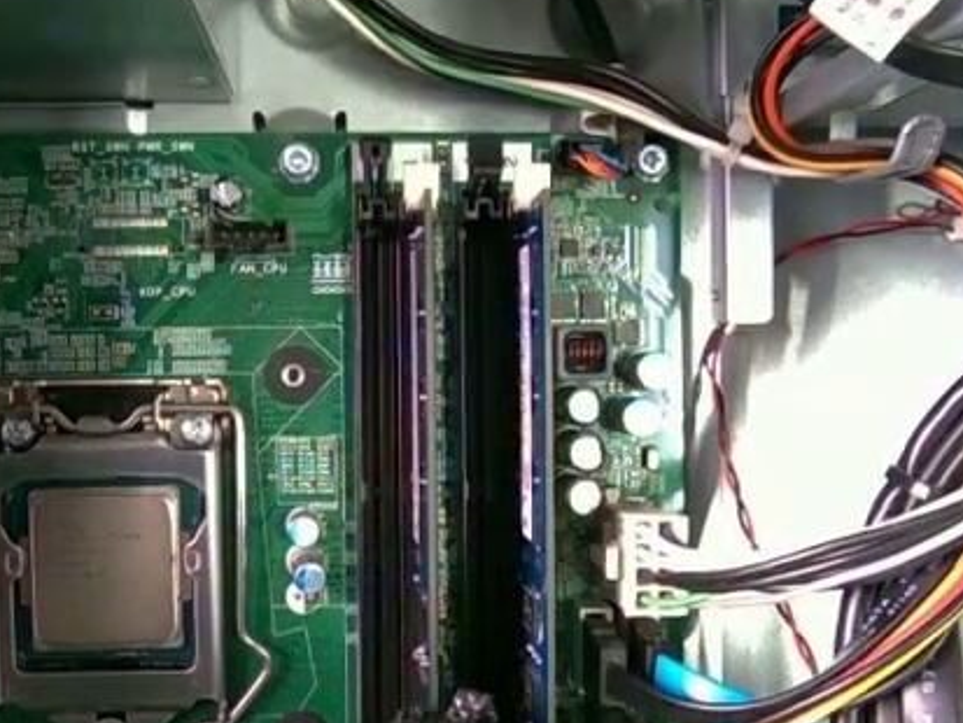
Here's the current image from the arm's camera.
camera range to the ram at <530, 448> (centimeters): 17.3
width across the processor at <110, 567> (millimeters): 30
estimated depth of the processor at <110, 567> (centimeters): 18.3
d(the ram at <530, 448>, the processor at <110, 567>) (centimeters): 8.5
